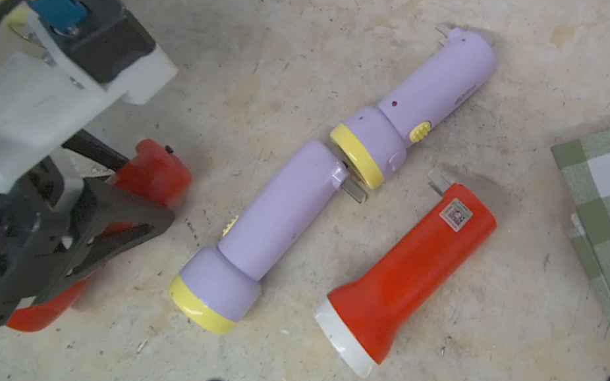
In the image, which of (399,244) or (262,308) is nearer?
(399,244)

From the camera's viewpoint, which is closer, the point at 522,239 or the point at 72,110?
the point at 72,110

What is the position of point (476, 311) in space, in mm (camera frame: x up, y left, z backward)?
(-70, -106, -265)

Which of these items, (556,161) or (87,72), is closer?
(87,72)

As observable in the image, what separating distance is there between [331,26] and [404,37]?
5.8 centimetres

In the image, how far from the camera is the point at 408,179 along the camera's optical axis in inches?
11.59

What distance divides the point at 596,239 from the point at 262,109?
24.2 cm

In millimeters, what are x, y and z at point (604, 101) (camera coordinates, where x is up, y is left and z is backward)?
(55, -202, -258)

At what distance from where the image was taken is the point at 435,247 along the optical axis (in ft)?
0.824

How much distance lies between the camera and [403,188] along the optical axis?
295 millimetres

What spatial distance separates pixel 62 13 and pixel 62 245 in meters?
0.109

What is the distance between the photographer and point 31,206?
0.239 meters

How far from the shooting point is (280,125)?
13.12 inches

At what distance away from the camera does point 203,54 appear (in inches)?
14.38

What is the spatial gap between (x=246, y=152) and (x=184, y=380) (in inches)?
5.48

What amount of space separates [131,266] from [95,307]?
3.1 cm

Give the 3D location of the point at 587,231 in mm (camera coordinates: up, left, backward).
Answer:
(-25, -167, -235)

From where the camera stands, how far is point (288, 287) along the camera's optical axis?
308 millimetres

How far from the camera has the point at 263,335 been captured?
1.007ft

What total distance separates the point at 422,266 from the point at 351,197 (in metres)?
0.074

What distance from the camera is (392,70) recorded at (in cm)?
31.3

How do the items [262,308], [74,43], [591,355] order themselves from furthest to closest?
1. [262,308]
2. [591,355]
3. [74,43]

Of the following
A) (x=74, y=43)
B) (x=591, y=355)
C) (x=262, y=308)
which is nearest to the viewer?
(x=74, y=43)
